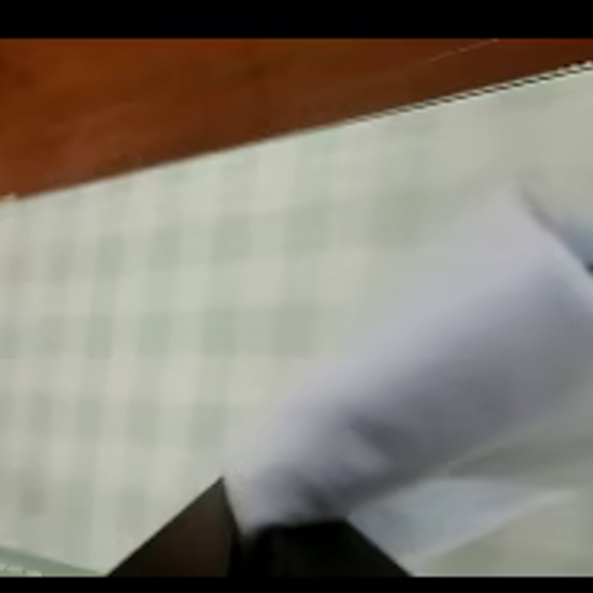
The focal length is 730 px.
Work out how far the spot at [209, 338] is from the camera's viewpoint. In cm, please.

I'd estimate 61.2 cm.

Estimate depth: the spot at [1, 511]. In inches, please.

Roughly 29.2 in.

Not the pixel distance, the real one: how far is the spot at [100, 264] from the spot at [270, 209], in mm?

Straight line: 211 mm.

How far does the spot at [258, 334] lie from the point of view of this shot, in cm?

Looks like 58.1 cm.

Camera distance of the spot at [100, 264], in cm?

Roughly 71.5 cm.

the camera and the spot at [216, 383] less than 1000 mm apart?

yes

